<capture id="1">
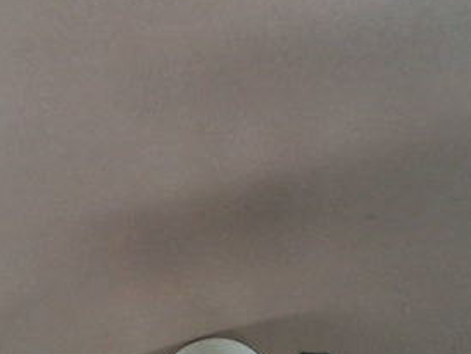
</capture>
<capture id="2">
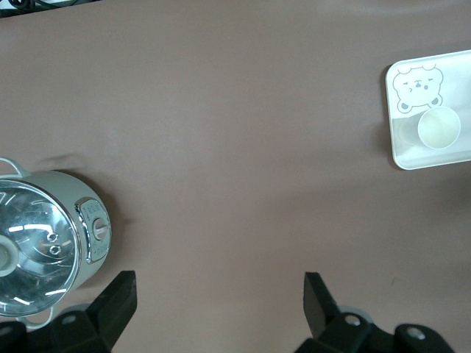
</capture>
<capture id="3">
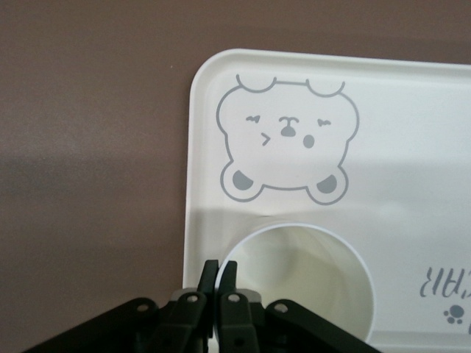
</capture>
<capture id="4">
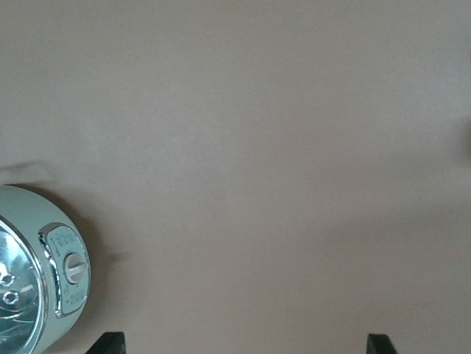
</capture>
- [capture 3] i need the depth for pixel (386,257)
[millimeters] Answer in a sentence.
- The image puts pixel (386,257) at a depth of 215 millimeters.
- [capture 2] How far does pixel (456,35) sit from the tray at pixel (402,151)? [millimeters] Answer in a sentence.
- A string stretched from the tray at pixel (402,151) to pixel (456,35) would measure 255 millimeters.
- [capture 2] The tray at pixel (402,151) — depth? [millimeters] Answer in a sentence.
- Relative to the camera, the tray at pixel (402,151) sits at a depth of 590 millimeters.
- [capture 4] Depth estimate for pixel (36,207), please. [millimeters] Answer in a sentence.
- The estimated depth of pixel (36,207) from the camera is 567 millimeters.
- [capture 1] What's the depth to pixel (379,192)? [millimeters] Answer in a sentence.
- The z-distance from the camera to pixel (379,192) is 335 millimeters.
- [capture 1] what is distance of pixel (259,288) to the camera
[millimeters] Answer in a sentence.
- The camera is separated from pixel (259,288) by 331 millimeters.
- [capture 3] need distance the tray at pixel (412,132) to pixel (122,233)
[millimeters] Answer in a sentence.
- The segment joining the tray at pixel (412,132) and pixel (122,233) has a length of 227 millimeters.
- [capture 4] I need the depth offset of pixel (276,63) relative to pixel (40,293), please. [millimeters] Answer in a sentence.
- The offset in depth of pixel (276,63) relative to pixel (40,293) is 94 millimeters.
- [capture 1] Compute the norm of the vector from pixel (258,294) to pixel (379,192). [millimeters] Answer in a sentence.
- From pixel (258,294) to pixel (379,192) it is 76 millimeters.
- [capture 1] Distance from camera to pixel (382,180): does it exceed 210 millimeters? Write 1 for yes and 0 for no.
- 1
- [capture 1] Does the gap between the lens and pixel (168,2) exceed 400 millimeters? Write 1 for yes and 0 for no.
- 0
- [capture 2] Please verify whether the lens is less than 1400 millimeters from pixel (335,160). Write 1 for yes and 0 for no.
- 1
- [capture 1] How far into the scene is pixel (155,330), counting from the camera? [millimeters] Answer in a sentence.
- The depth of pixel (155,330) is 325 millimeters.
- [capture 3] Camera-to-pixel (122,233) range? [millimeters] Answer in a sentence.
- Measured from the camera, pixel (122,233) is 208 millimeters away.
